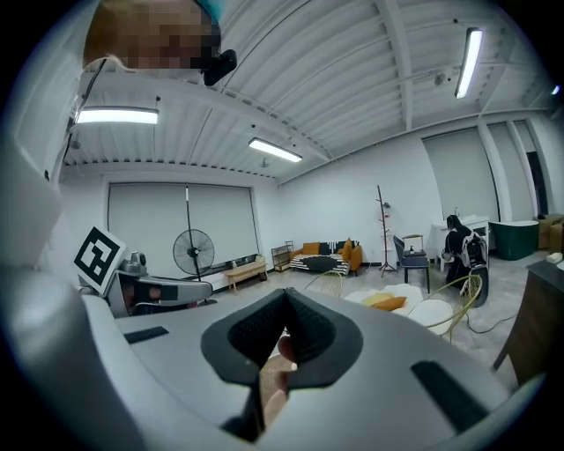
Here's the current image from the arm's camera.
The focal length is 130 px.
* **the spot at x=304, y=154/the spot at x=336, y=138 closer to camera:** The spot at x=336, y=138
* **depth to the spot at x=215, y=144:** 7 feet
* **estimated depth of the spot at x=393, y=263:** 7 feet
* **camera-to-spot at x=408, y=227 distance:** 7 feet
